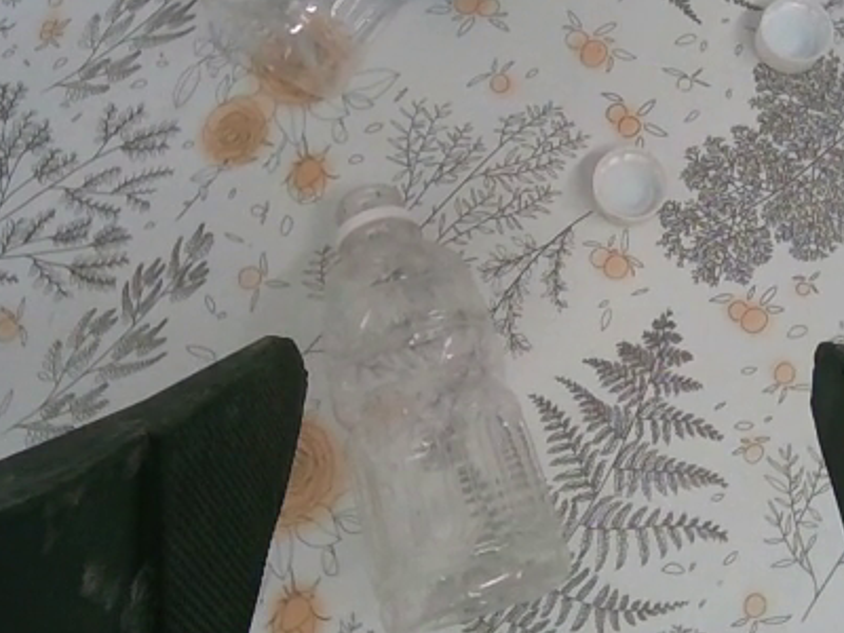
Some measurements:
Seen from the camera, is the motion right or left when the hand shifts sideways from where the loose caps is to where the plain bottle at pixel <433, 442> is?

Left.

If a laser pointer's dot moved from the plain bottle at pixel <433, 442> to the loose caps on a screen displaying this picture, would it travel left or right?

Right.

